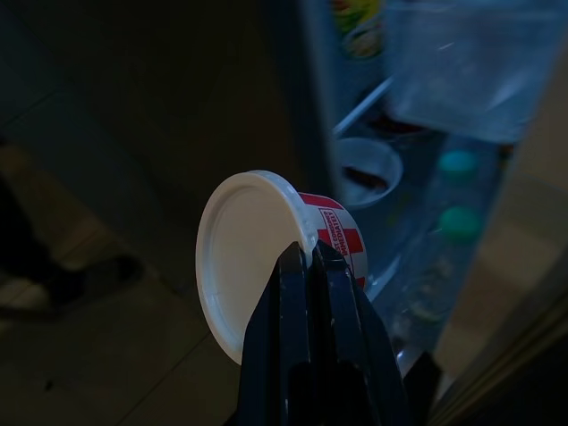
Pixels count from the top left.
Along the viewing direction, how far away is the red-and-white tub @ x=267, y=250? Measure in inches.
5.7 inches
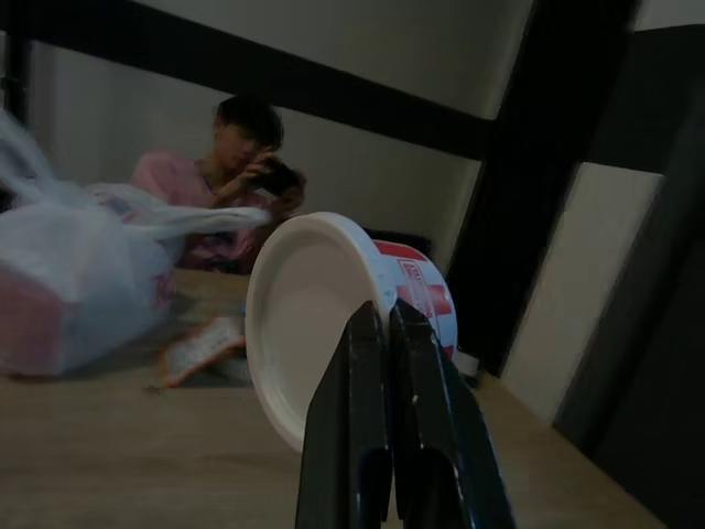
Along the viewing direction, how far away is the tilted cup @ x=292, y=320? Measure in inches.
5.8 inches
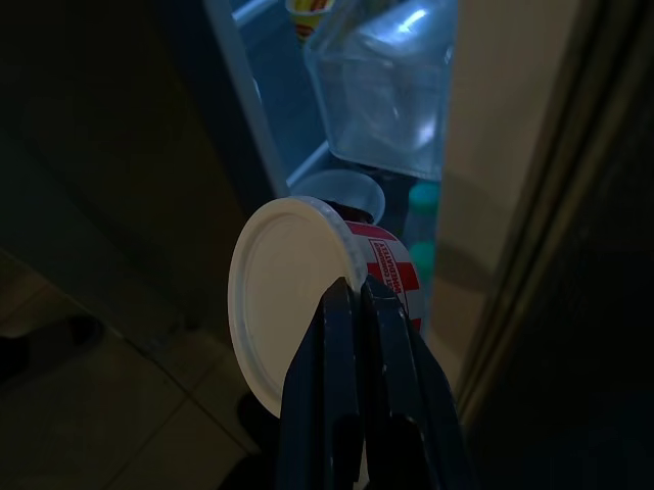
Along the viewing direction, how far away is the spot at x=312, y=214? Measure in inches.
5.0 inches
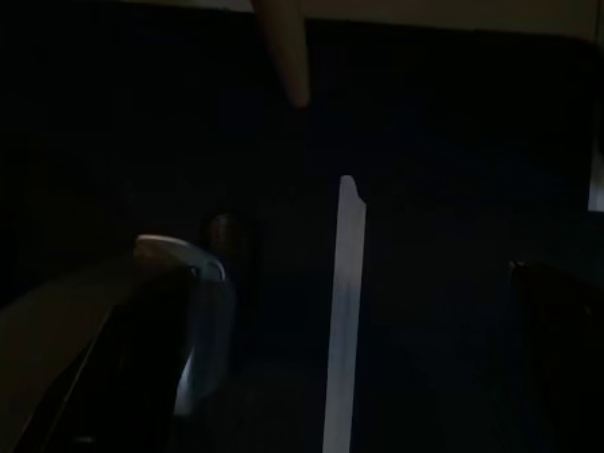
Along the viewing direction, how far away is the spot at x=544, y=254? Measure in inches.
22.7 inches
